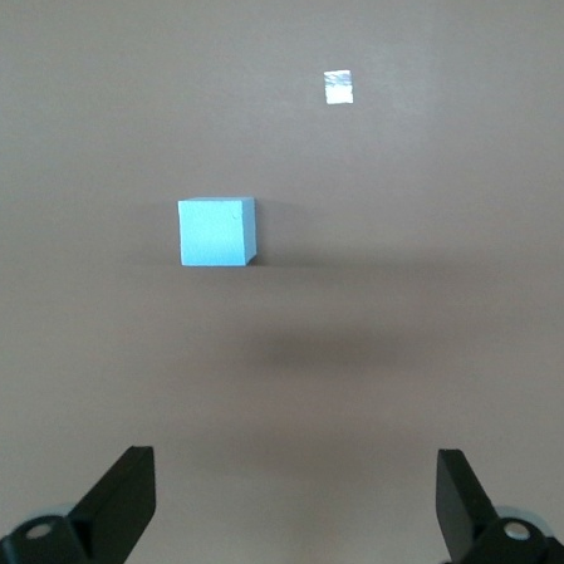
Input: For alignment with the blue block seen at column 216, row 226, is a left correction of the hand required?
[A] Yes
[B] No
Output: A
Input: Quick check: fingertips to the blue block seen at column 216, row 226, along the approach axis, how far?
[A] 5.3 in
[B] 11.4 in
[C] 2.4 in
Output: B
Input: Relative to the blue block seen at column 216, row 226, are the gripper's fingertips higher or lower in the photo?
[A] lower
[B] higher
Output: A
